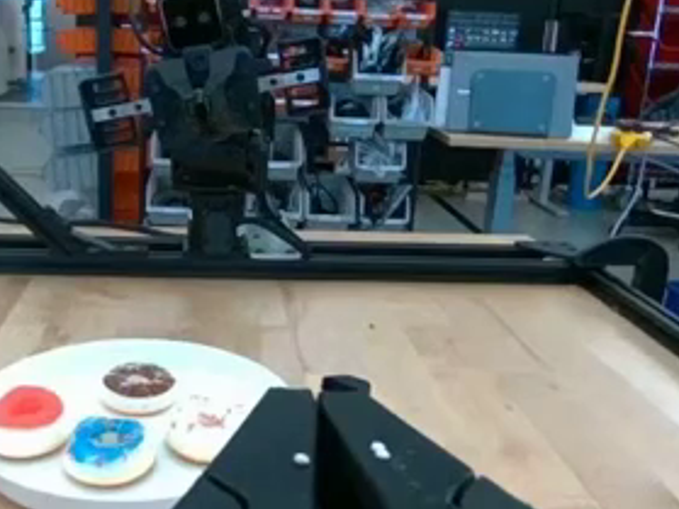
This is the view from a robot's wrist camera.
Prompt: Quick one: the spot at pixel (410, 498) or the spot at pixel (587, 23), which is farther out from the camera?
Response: The spot at pixel (587, 23).

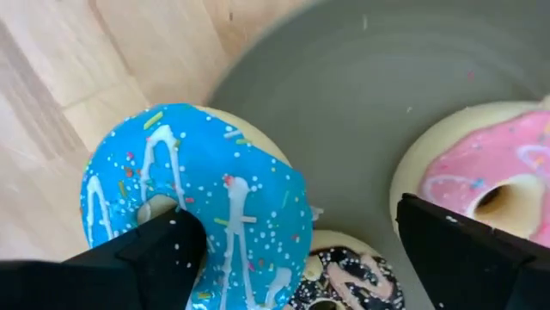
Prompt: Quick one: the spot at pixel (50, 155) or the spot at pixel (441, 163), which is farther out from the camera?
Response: The spot at pixel (50, 155).

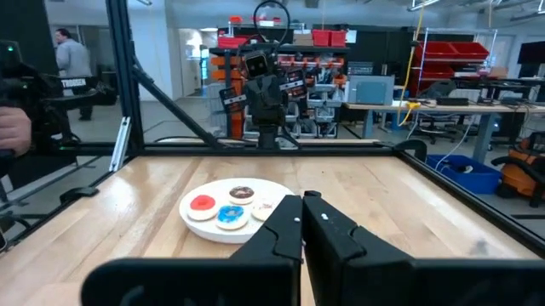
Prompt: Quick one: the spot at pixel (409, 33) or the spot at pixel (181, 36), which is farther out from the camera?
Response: The spot at pixel (181, 36).

